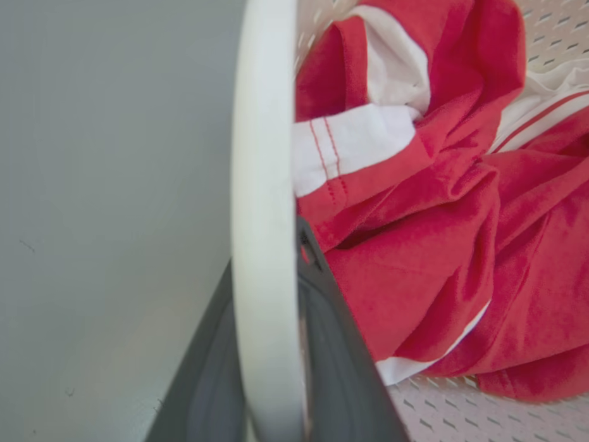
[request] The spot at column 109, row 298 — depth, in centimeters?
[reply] 17.1 cm
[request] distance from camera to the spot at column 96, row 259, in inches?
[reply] 6.7 in
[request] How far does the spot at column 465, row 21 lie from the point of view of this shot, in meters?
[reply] 0.131 m
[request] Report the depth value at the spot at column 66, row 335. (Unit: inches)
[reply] 6.5 in
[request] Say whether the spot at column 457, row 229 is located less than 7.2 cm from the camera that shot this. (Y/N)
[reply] N
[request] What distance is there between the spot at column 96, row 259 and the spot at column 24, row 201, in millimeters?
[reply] 53 mm
